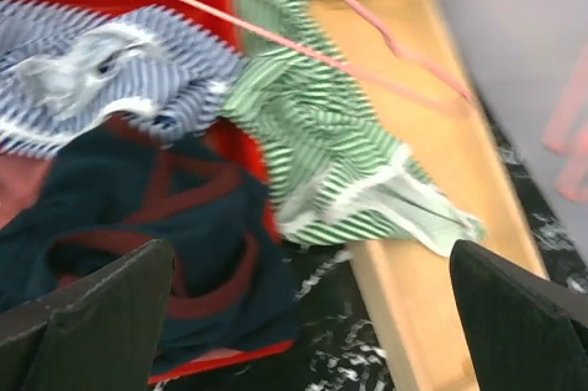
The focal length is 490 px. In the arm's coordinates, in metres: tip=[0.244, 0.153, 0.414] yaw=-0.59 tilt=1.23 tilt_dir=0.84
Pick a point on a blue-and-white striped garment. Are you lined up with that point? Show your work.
Blue-and-white striped garment: at (35, 71)
Where the gripper would land if it went straight down: (197, 310)
Offset right in the image ≈ -0.148 m
Offset up in the image ≈ 0.208 m
Image right, in the arm's axes = (cos(yaw), sin(yaw)) = (cos(-0.59), sin(-0.59)) = (0.831, -0.556)
Image up, in the arm's axes = (-sin(yaw), cos(yaw)) = (0.556, 0.831)
Move = offset right × image right + offset up × image up = -0.148 × (0.831, -0.556) + 0.208 × (0.556, 0.831) = (-0.007, 0.255) m
Goal = tip + move = (0.244, 0.153) + (-0.007, 0.255) = (0.237, 0.408) m
Distance to move = √((-0.007)² + 0.255²) = 0.255 m
Lined up (within 0.02 m)? 0.255 ≥ 0.02, so no
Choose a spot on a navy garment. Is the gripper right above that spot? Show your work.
Navy garment: at (116, 193)
Where the gripper would land if it went straight down: (197, 310)
Offset right in the image ≈ -0.066 m
Offset up in the image ≈ 0.093 m
Image right, in the arm's axes = (cos(yaw), sin(yaw)) = (cos(-0.59), sin(-0.59)) = (0.831, -0.556)
Image up, in the arm's axes = (-sin(yaw), cos(yaw)) = (0.556, 0.831)
Move = offset right × image right + offset up × image up = -0.066 × (0.831, -0.556) + 0.093 × (0.556, 0.831) = (-0.003, 0.114) m
Goal = tip + move = (0.244, 0.153) + (-0.003, 0.114) = (0.241, 0.267) m
Distance to move = √((-0.003)² + 0.114²) = 0.114 m
Lined up (within 0.02 m)? 0.114 ≥ 0.02, so no
